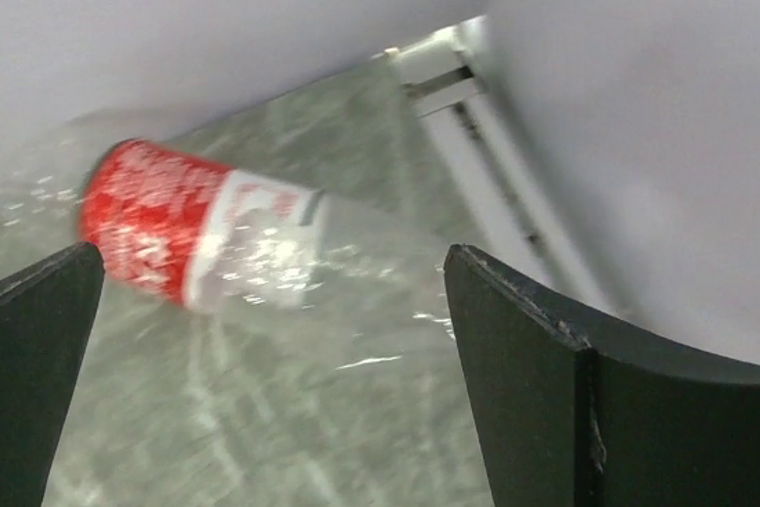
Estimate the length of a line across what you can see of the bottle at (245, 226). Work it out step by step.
True size ≈ 6.1 cm
Opposite edges: (215, 315), (263, 176)
Apparent size = √((263 − 215)² + (315 − 176)²) = 147 px
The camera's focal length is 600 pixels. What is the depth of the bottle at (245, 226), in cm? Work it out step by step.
Distance = focal length × true size ÷ apparent size = 600 × 6.1 ÷ 147 = 24.9 cm
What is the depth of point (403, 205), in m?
0.287
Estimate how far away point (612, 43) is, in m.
0.229
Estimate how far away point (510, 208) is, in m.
0.290
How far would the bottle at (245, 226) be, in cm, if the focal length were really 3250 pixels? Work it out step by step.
Distance = focal length × true size ÷ apparent size = 3250 × 6.1 ÷ 147 = 134.9 cm
